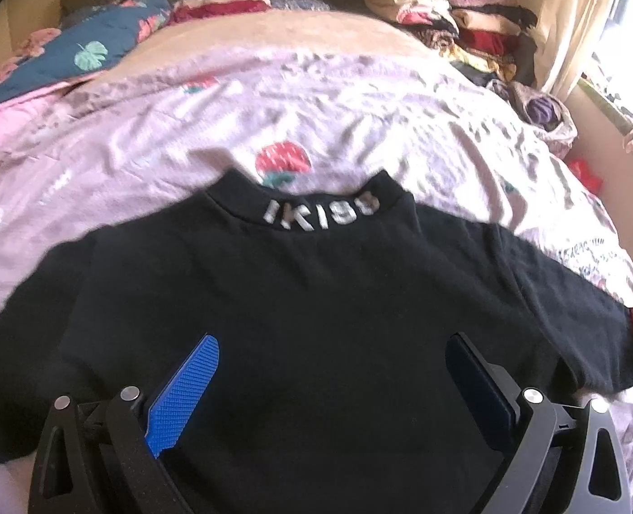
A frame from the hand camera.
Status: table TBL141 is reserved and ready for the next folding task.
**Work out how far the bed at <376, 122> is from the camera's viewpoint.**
Looks like 0.327 metres.

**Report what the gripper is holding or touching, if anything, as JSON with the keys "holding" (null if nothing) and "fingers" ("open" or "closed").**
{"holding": null, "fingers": "open"}

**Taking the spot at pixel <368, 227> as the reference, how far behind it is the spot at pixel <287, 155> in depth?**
It's 0.057 metres farther away.

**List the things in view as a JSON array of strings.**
["black top with letters on the collar", "pale purple patterned bed sheet", "bed", "pile of folded fabrics", "dark teal patterned fabric", "curtain", "window", "gripper fingers"]

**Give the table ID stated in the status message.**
TBL141

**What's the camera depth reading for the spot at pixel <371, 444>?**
It's roughly 0.132 metres from the lens.

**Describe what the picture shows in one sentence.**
A black high-necked top with silvery letters on its collar lies spread out on a bed with a pale purple patterned sheet, in front of an open two-fingered gripper, with folded fabrics piled at the back.

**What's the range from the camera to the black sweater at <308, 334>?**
0.164 metres or so.

